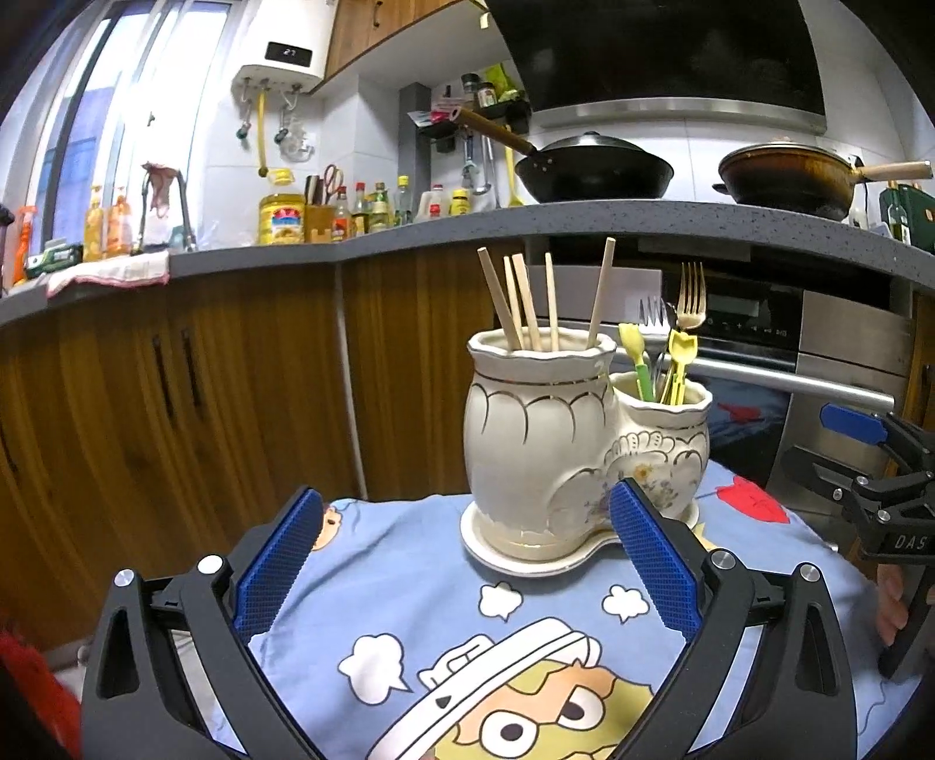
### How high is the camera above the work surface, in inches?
7.4 in.

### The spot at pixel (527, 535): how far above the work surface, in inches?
1.6 in.

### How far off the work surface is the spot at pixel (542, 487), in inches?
3.2 in.

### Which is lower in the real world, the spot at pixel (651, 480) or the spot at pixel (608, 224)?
The spot at pixel (651, 480).

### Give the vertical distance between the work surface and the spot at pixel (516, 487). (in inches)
3.1 in.

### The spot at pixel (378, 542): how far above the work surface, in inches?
0.0 in.

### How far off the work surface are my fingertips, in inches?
4.5 in.

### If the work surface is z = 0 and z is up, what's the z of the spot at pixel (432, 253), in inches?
8.5 in.

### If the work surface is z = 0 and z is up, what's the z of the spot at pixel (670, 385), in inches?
4.5 in.

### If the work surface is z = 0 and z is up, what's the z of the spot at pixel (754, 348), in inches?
5.1 in.

